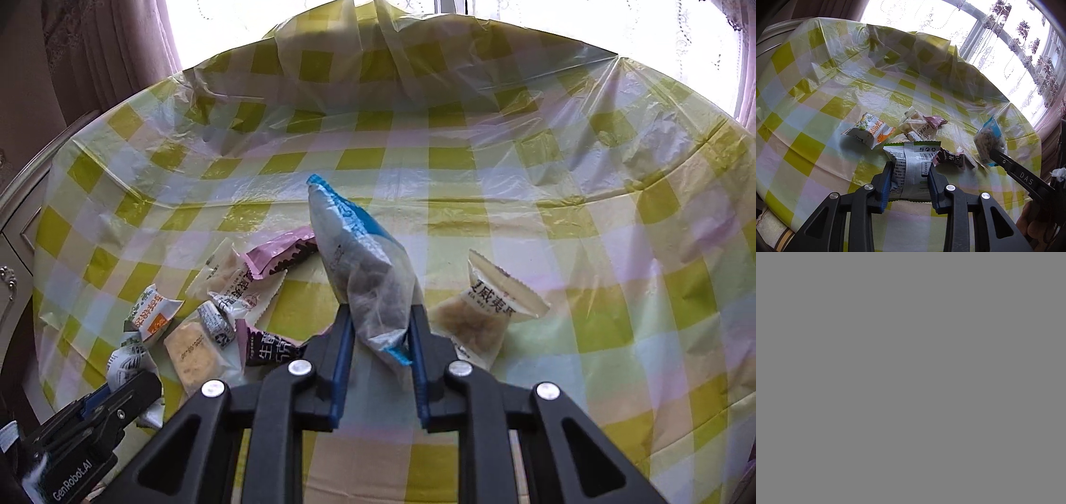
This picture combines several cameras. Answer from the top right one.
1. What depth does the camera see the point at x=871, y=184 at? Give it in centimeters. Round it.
about 8 cm
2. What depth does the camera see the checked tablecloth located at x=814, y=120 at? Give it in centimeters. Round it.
about 16 cm
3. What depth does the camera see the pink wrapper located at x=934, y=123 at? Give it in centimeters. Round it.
about 23 cm
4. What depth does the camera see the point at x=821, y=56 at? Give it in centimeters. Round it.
about 20 cm
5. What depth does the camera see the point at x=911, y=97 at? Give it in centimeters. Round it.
about 32 cm
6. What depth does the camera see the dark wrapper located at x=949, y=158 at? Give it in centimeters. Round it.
about 19 cm
